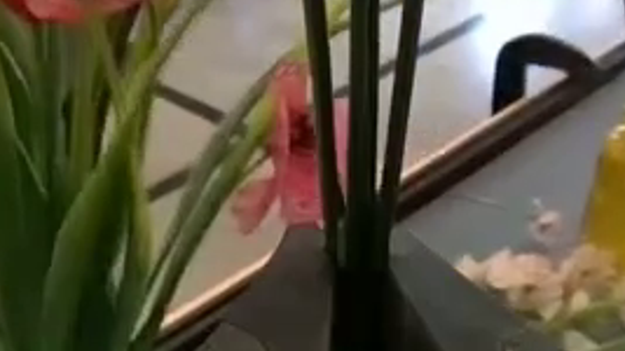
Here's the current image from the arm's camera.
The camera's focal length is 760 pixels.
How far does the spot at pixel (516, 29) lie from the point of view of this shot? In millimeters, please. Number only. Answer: 3070
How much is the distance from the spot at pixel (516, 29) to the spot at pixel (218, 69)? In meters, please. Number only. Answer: 1.212
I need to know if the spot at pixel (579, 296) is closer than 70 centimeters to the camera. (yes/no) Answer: Yes.
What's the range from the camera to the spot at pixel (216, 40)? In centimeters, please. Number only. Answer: 310.6
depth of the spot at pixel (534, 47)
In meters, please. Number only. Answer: 0.749
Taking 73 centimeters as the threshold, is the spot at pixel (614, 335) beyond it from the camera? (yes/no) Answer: No.
